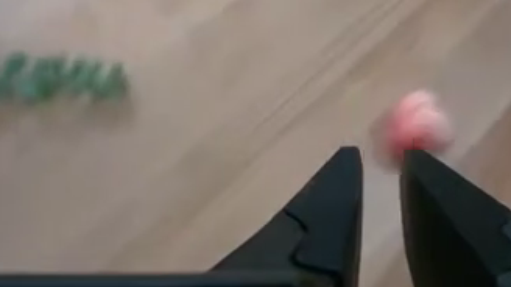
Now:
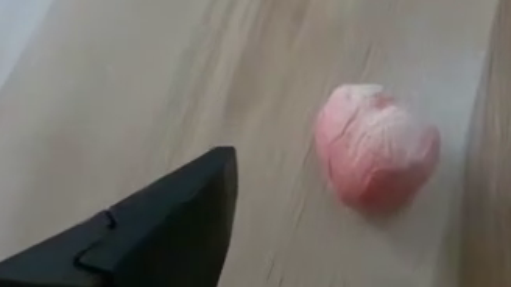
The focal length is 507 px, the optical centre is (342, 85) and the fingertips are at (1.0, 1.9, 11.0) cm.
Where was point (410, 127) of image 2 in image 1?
[445, 126]
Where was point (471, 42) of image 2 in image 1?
[490, 109]
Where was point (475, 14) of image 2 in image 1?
[500, 97]
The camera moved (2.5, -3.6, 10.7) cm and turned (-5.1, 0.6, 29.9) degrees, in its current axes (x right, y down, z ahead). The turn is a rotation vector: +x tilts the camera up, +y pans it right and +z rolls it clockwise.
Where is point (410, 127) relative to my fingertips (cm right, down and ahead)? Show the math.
In image 1: (445, 126)
Lens distortion: small
With the camera's turn undone = (445, 126) rotated by (5.1, -0.6, -29.9) degrees = (435, 27)
Parallax in y = 27 - 127 = -100 px
Pixels from centre = 27 - 85 = -58 px
Depth = (focal length · move down - pixels from centre · move ahead) / parallax = (507 · (-3.6) - (-58) · 10.7) / (-100) = (-1825.2 - (-620.6)) / (-100) = -1204.6 / (-100) = 12.0 cm
Right of the camera = (x - centre x) · depth / focal length = (410 - 342) · 12.0 / 507 = 1.6 cm
Down from the camera = (y - centre y) · depth / focal length = (127 - 85) · 12.0 / 507 = 1.0 cm
From the fingertips = (right, down, depth) - fingertips = (1.6, 1.0, 12.0) - (1.0, 1.9, 11.0) = (0.6, -0.9, 1.0) cm
If I closed now, would that point be between the fingertips? maybe
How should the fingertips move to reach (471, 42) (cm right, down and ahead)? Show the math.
In image 1: (490, 109)
Lens distortion: small
With the camera's turn undone = (490, 109) rotated by (5.1, -0.6, -29.9) degrees = (466, -10)
Parallax in y = -10 - 42 = -52 px
Pixels from centre = -10 - 85 = -95 px
Depth = (focal length · move down - pixels from centre · move ahead) / parallax = (507 · (-3.6) - (-95) · 10.7) / (-52) = (-1825.2 - (-1016.5)) / (-52) = -808.7 / (-52) = 15.6 cm
Right of the camera = (x - centre x) · depth / focal length = (471 - 342) · 15.6 / 507 = 4.0 cm
Down from the camera = (y - centre y) · depth / focal length = (42 - 85) · 15.6 / 507 = -1.3 cm
From the fingertips = (right, down, depth) - fingertips = (4.0, -1.3, 15.6) - (1.0, 1.9, 11.0) = (3.0, -3.2, 4.6) cm
If I closed now, would that point be between the fingertips? no
